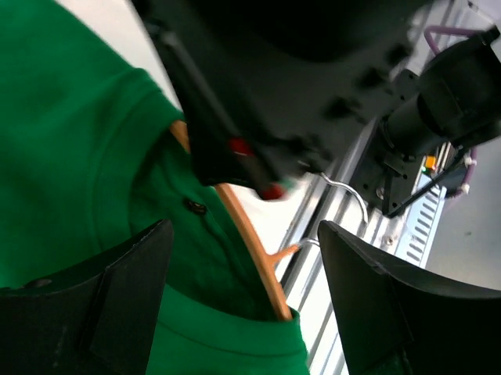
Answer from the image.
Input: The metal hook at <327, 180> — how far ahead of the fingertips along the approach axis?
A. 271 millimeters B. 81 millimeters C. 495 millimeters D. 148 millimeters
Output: D.
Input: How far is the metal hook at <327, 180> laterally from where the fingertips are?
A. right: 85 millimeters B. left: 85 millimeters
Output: A.
